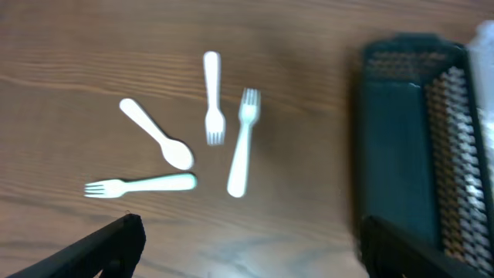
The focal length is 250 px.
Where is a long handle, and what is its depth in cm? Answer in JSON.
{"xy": [239, 171], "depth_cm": 36.3}
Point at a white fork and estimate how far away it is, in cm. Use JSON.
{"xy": [214, 118], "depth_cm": 38.7}
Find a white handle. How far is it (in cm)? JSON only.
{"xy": [211, 58], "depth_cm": 41.6}
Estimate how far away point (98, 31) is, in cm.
44.5
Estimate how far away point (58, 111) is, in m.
0.413
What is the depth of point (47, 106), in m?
0.417
